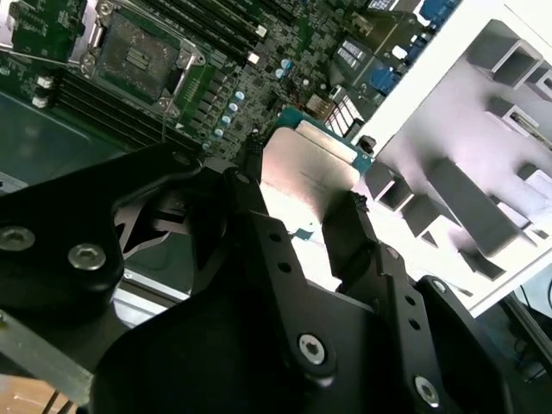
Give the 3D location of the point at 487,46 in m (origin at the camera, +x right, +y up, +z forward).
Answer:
(0.184, 0.137, 0.291)

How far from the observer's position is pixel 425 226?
0.36 metres

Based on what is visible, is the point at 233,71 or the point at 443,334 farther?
the point at 233,71

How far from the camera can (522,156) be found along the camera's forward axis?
1.169 ft

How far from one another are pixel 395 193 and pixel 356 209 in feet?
0.77

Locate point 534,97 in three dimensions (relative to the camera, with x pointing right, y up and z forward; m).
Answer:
(0.249, 0.103, 0.324)

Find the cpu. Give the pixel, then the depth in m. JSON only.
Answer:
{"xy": [312, 159], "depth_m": 0.143}

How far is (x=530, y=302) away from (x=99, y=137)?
1.77m

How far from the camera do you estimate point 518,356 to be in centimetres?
184.5

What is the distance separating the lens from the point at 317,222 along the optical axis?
15.7 cm

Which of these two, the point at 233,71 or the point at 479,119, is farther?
the point at 479,119

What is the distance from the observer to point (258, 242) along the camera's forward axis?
0.269 ft

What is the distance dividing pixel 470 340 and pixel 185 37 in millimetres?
296

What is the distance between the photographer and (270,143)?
0.14 metres

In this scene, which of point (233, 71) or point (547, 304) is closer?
point (233, 71)

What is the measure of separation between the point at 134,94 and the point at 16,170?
11.6cm

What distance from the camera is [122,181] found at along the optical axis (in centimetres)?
8.6

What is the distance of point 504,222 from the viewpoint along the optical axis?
0.26 m
